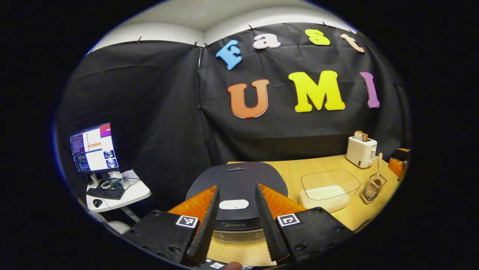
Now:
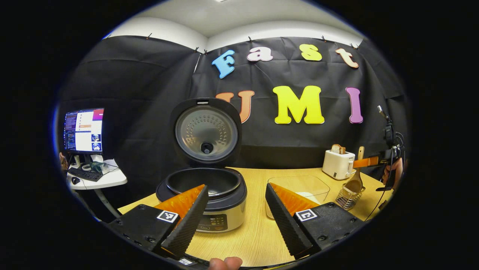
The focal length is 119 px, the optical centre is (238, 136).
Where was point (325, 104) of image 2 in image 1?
[343, 89]
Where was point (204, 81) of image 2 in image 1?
[212, 75]
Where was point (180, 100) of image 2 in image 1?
[190, 98]
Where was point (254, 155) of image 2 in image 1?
[278, 147]
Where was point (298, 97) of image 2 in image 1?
[316, 83]
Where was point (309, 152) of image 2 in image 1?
[333, 139]
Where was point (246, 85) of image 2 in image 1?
[258, 74]
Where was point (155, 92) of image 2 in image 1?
[162, 94]
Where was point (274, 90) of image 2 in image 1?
[289, 76]
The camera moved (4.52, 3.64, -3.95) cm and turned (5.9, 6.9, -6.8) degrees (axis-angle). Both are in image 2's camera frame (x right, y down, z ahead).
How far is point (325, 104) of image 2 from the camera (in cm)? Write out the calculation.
Match in image 1: (343, 89)
Lens distortion: too large to triangulate
Estimated depth: about 57.2 cm
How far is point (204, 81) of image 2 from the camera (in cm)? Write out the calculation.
Match in image 1: (212, 75)
Lens distortion: too large to triangulate
Estimated depth: about 99.2 cm
